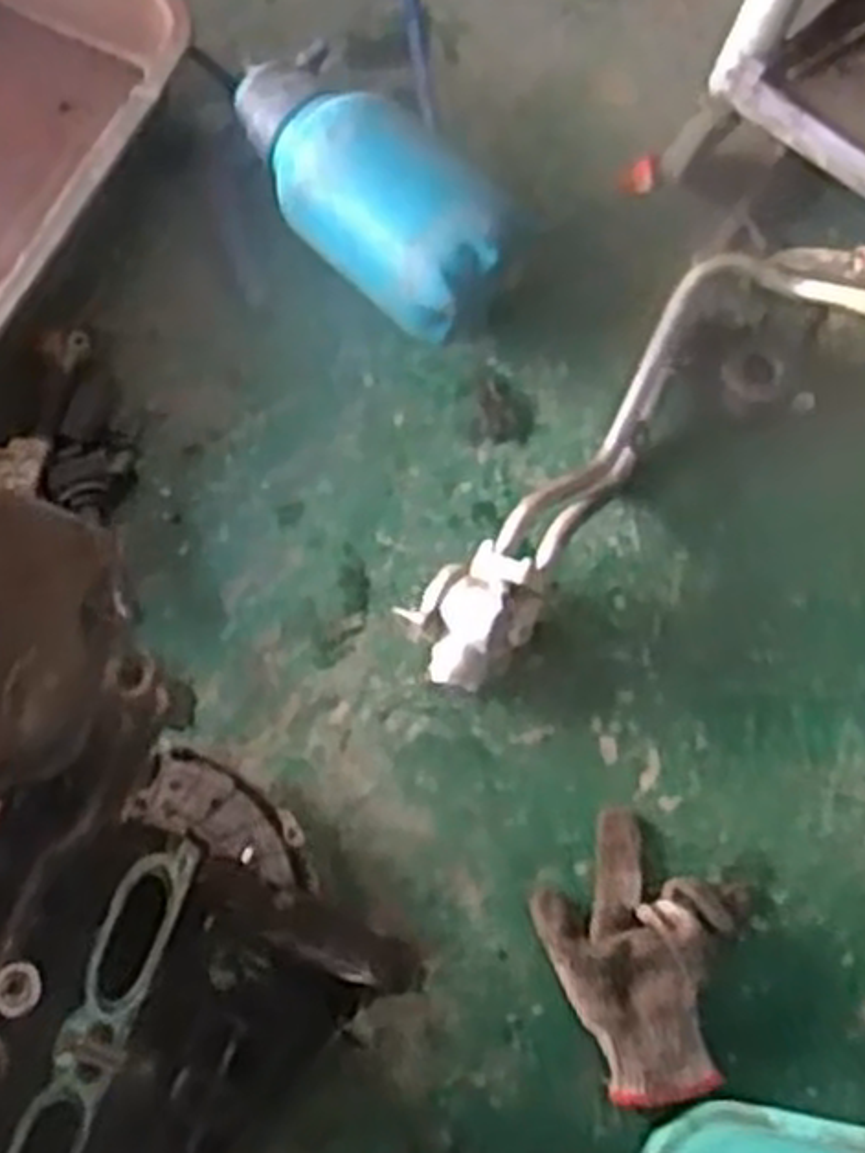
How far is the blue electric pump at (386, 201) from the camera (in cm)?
114.8
